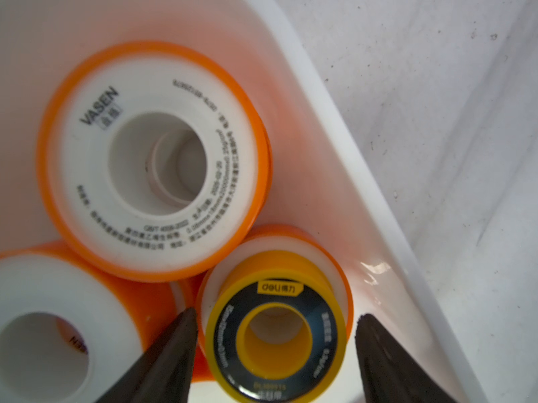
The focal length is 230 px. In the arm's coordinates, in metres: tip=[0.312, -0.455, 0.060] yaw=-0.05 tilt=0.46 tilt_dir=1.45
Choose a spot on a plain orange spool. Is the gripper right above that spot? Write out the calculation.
Plain orange spool: pixel (36, 289)
Spot straight below the gripper: (284, 320)
Error right in the picture ≈ -0.081 m
Error up in the picture ≈ 0.023 m
Picture right, in the arm's axes = (cos(yaw), sin(yaw)) = (cos(-0.05), sin(-0.05)) = (0.999, -0.050)
Picture up, in the arm's axes = (-sin(yaw), cos(yaw)) = (0.050, 0.999)
Move = error right × picture right + error up × picture up = -0.081 × (0.999, -0.050) + 0.023 × (0.050, 0.999) = (-0.080, 0.027) m
Target = tip + move = (0.312, -0.455) + (-0.080, 0.027) = (0.232, -0.428) m
Length of the move = √((-0.080)² + 0.027²) = 0.084 m
Lined up (within 0.02 m)? 0.084 ≥ 0.02, so no
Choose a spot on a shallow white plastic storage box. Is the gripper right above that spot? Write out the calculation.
Shallow white plastic storage box: pixel (354, 167)
Spot straight below the gripper: (284, 320)
Error right in the picture ≈ 0.018 m
Error up in the picture ≈ 0.059 m
Picture right, in the arm's axes = (cos(yaw), sin(yaw)) = (cos(-0.05), sin(-0.05)) = (0.999, -0.050)
Picture up, in the arm's axes = (-sin(yaw), cos(yaw)) = (0.050, 0.999)
Move = error right × picture right + error up × picture up = 0.018 × (0.999, -0.050) + 0.059 × (0.050, 0.999) = (0.021, 0.058) m
Target = tip + move = (0.312, -0.455) + (0.021, 0.058) = (0.333, -0.397) m
Length of the move = √(0.021² + 0.058²) = 0.062 m
Lined up (within 0.02 m)? 0.062 ≥ 0.02, so no
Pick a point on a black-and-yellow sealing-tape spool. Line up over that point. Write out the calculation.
Black-and-yellow sealing-tape spool: pixel (324, 343)
Spot straight below the gripper: (284, 320)
Error right in the picture ≈ 0.015 m
Error up in the picture ≈ -0.003 m
Picture right, in the arm's axes = (cos(yaw), sin(yaw)) = (cos(-0.05), sin(-0.05)) = (0.999, -0.050)
Picture up, in the arm's axes = (-sin(yaw), cos(yaw)) = (0.050, 0.999)
Move = error right × picture right + error up × picture up = 0.015 × (0.999, -0.050) + (-0.003) × (0.050, 0.999) = (0.015, -0.004) m
Target = tip + move = (0.312, -0.455) + (0.015, -0.004) = (0.327, -0.459) m
Length of the move = √(0.015² + (-0.004)²) = 0.016 m
Lined up before moving (within 0.02 m)? 0.016 < 0.02, so yes
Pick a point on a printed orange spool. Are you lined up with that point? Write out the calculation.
Printed orange spool: pixel (162, 94)
Spot straight below the gripper: (284, 320)
Error right in the picture ≈ -0.039 m
Error up in the picture ≈ 0.081 m
Picture right, in the arm's axes = (cos(yaw), sin(yaw)) = (cos(-0.05), sin(-0.05)) = (0.999, -0.050)
Picture up, in the arm's axes = (-sin(yaw), cos(yaw)) = (0.050, 0.999)
Move = error right × picture right + error up × picture up = -0.039 × (0.999, -0.050) + 0.081 × (0.050, 0.999) = (-0.035, 0.083) m
Target = tip + move = (0.312, -0.455) + (-0.035, 0.083) = (0.277, -0.372) m
Length of the move = √((-0.035)² + 0.083²) = 0.090 m
Lined up (within 0.02 m)? 0.090 ≥ 0.02, so no
